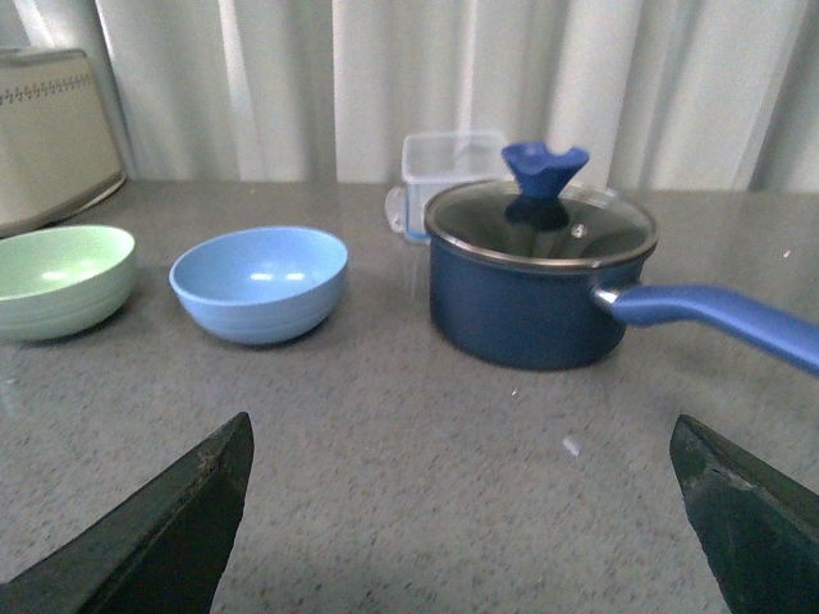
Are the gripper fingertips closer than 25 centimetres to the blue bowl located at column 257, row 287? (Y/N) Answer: N.
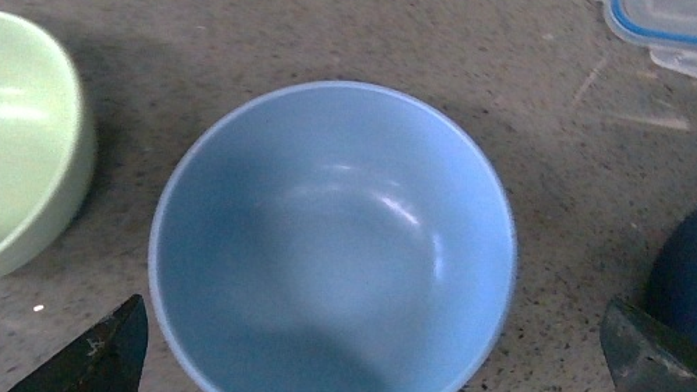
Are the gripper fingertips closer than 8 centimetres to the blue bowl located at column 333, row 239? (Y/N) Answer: N.
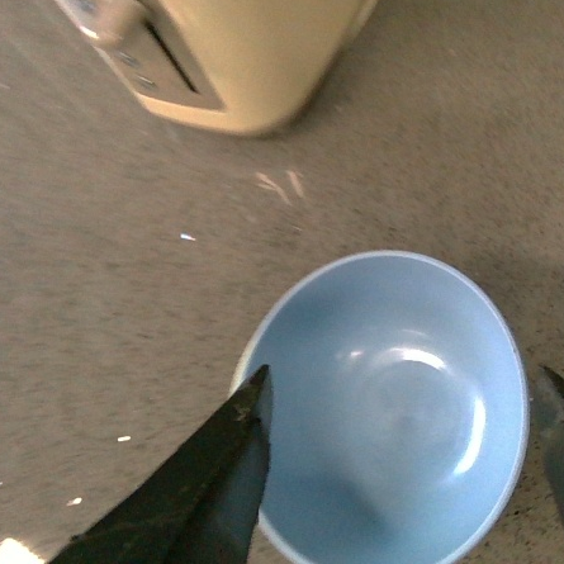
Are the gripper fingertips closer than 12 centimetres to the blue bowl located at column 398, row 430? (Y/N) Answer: N.
